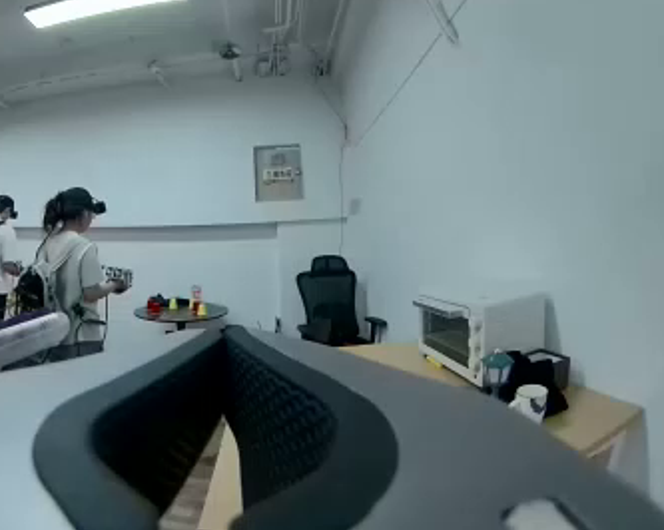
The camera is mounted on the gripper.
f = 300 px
Operator: distance the point at column 130, row 335 and the point at column 24, row 150
In meters, please. Just the number.
Robot: 2.51
Operator: distance the point at column 292, row 152 and the point at column 212, row 44
In meters, please. Just the number.
Robot: 1.31
Operator: distance the point at column 212, row 271 and the point at column 146, row 228
In meters, please. Just the number.
Robot: 0.81
Operator: Can you tell me which is farther away, the point at column 212, row 44 or the point at column 425, row 128?
Robot: point at column 212, row 44
Operator: How far does the camera sit from the point at column 146, row 228? In meters, please. Just the number.
Robot: 2.57
Operator: From the camera, how far is the point at column 212, row 271? In meters, please. Just the number.
Robot: 2.78
Operator: What's the depth of the point at column 24, row 150 in this frame? In meters, please. Just the number.
Robot: 2.05
